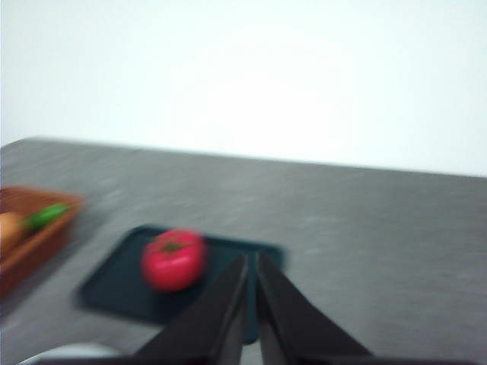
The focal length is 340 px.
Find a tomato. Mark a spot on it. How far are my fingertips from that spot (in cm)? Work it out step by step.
Where the fingertips would meet: pixel (252, 263), depth ≈ 12.3 cm
Tomato: pixel (173, 258), depth ≈ 43.6 cm
Ahead = object depth − fingertip depth = 43.6 − 12.3 = 31.3 cm
Right of the fingertips ≈ -9.8 cm
Down from the fingertips ≈ 6.9 cm
Distance = √(ahead² + right² + down²) = √(31.3² + (-9.8)² + 6.9²) = 33.5 cm
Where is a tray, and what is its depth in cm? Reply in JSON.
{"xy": [117, 289], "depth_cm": 47.6}
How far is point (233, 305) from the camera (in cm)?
8.8
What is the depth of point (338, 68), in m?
0.646
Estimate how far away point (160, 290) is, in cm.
47.2
